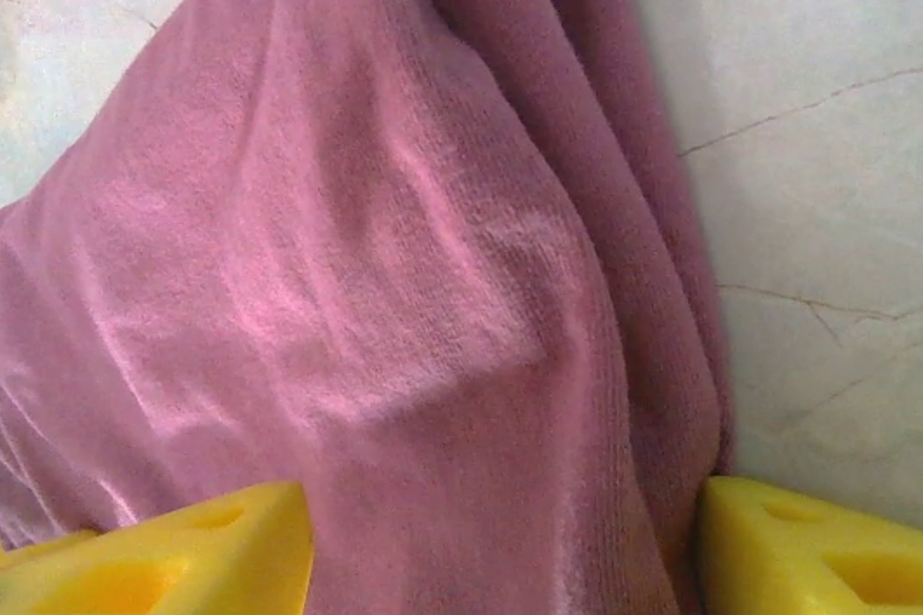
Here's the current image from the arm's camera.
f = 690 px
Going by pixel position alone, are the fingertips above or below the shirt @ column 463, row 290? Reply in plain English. The fingertips appear below the shirt @ column 463, row 290 in the picture.
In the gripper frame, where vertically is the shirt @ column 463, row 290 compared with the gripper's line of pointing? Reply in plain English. You need 31 mm up.
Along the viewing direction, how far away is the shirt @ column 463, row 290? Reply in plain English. Roughly 85 mm.
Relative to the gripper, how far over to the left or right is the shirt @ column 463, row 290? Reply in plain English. Roughly 5 mm left.
